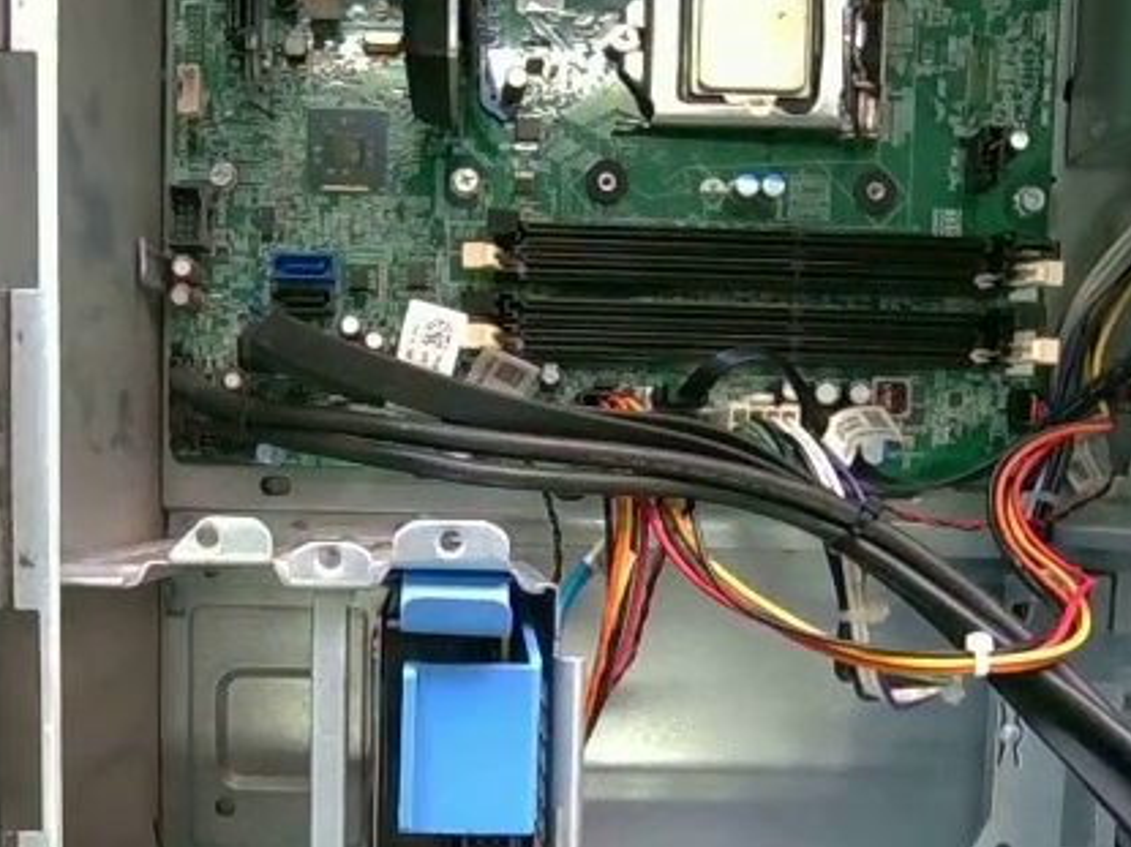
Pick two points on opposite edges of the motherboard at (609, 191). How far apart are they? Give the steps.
True span: about 24.1 cm
Endpoints: (170, 187), (1048, 195)
Apparent span = sqrt((1048 - 170)^2 + (195 - 187)^2) = 878 px
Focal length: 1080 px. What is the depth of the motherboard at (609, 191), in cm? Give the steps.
Depth = focal length * true span / apparent span = 1080 * 24.1 / 878 = 29.6 cm
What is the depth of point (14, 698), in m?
0.150
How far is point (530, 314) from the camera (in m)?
0.290
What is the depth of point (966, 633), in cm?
22.8
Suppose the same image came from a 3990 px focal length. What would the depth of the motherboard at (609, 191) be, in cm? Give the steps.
Depth = focal length * true span / apparent span = 3990 * 24.1 / 878 = 109.5 cm
